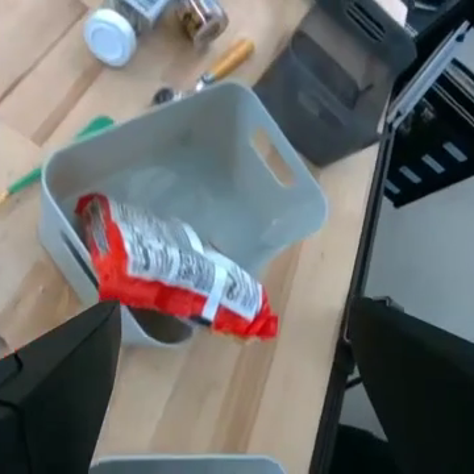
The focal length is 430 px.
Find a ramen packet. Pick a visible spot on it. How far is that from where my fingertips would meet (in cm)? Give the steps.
Where the fingertips would meet: pixel (236, 315), depth ≈ 11.0 cm
Ramen packet: pixel (162, 271), depth ≈ 22.7 cm
Ahead = object depth - fingertip depth = 22.7 - 11.0 = 11.7 cm
Right of the fingertips ≈ -2.8 cm
Down from the fingertips ≈ -0.3 cm
Straight-line distance = √(ahead² + right² + down²) = √(11.7² + (-2.8)² + (-0.3)²) = 12.0 cm
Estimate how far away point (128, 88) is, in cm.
38.8
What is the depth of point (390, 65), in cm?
53.8
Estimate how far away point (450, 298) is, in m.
1.88
